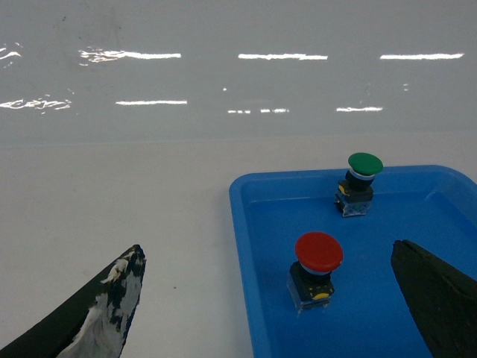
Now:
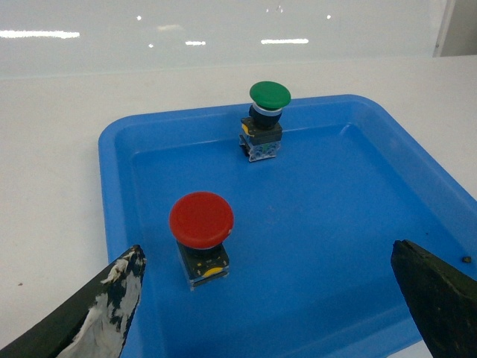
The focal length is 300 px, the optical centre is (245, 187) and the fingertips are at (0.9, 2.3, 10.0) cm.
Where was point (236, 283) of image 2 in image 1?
[335, 314]
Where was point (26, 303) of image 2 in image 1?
[178, 302]
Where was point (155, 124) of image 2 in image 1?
[269, 180]
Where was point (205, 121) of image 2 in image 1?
[306, 181]
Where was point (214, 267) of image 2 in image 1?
[322, 292]
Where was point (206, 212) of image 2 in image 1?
[323, 246]
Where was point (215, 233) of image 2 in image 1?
[330, 262]
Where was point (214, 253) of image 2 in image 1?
[323, 281]
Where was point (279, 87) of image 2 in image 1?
[372, 157]
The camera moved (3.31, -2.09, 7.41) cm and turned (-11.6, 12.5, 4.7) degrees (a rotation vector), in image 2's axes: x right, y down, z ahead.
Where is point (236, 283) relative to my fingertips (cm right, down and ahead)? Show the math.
Match in image 1: (335, 314)
Lens distortion: small
Without the rotation = (335, 314) rotated by (11.6, -12.5, -4.7) degrees = (270, 239)
Disparity in y = 239 − 283 = -44 px
Pixels from centre = 239 − 187 = 52 px
Depth = (focal length × move down − pixels from centre × move ahead) / disparity = (300 × (-2.09) − 52 × 7.41) / (-44) = (-627 − 385.32) / (-44) = -1012.32 / (-44) = 23.0 cm
Right of the camera = (x − centre x) × depth / focal length = (236 − 245) × 23.0 / 300 = -0.7 cm
Down from the camera = (y − centre y) × depth / focal length = (283 − 187) × 23.0 / 300 = 7.4 cm
From the fingertips = (right, down, depth) − fingertips = (-0.7, 7.4, 23.0) − (0.9, 2.3, 10.0) = (-1.6, 5.1, 13.0) cm
Between the fingers? no
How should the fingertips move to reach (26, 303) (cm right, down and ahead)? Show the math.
Match in image 1: (178, 302)
Lens distortion: small
Without the rotation = (178, 302) rotated by (11.6, -12.5, -4.7) degrees = (118, 250)
Disparity in x = 118 − 26 = 92 px
Pixels from centre = 118 − 245 = -127 px
Depth = (focal length × move right − pixels from centre × move ahead) / disparity = (300 × 3.31 − (-127) × 7.41) / 92 = (993 − (-941.07)) / 92 = 1934.07 / 92 = 21.0 cm
Right of the camera = (x − centre x) × depth / focal length = (26 − 245) × 21.0 / 300 = -15.3 cm
Down from the camera = (y − centre y) × depth / focal length = (303 − 187) × 21.0 / 300 = 8.1 cm
From the fingertips = (right, down, depth) − fingertips = (-15.3, 8.1, 21.0) − (0.9, 2.3, 10.0) = (-16.2, 5.8, 11.0) cm
Between the fingers? no
